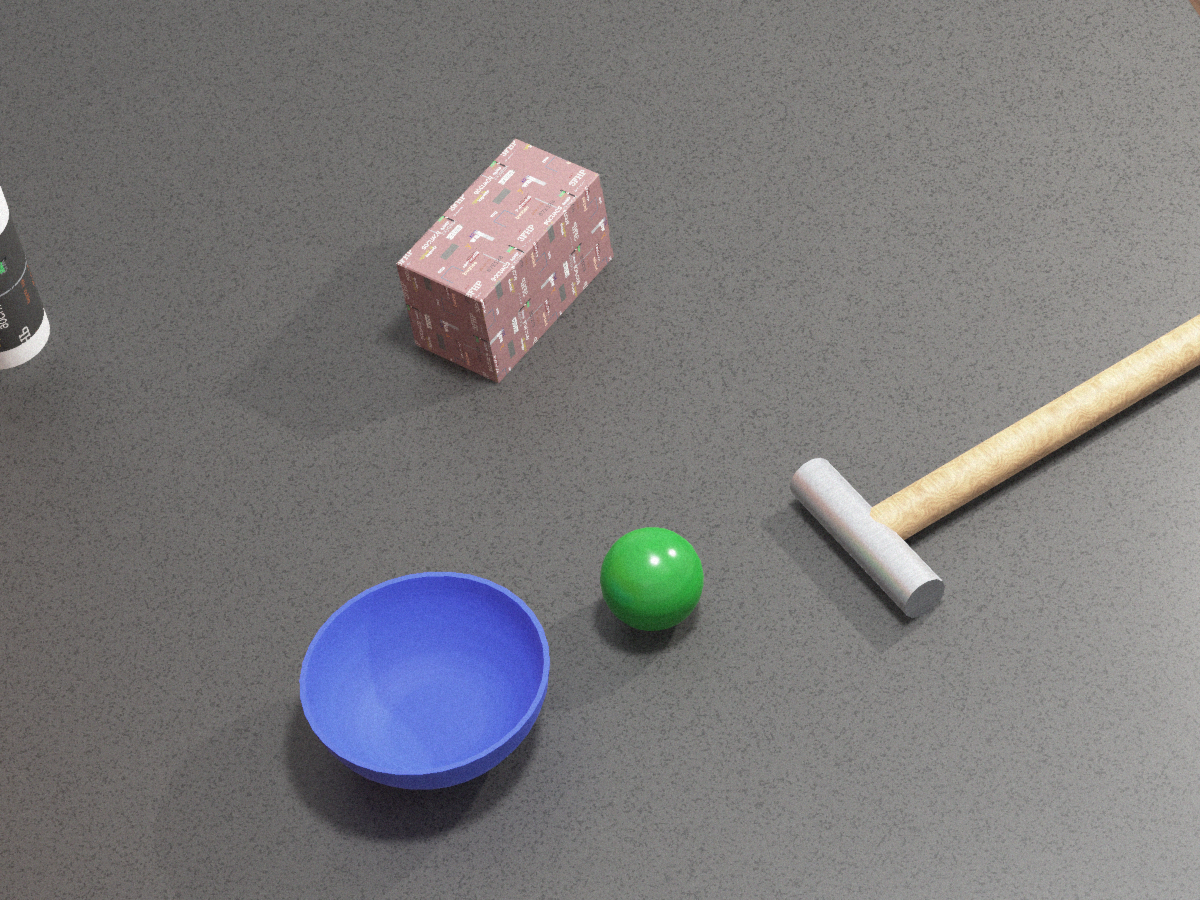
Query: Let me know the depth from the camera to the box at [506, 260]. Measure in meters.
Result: The camera is 2.04 m from the box at [506, 260].
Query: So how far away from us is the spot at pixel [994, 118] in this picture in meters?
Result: I'd estimate 2.17 m.
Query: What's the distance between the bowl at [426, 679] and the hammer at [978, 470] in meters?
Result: Roughly 0.33 m in a straight line.
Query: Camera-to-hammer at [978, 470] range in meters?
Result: Looks like 1.96 m.
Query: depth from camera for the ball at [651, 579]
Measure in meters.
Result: Somewhere near 1.91 m.
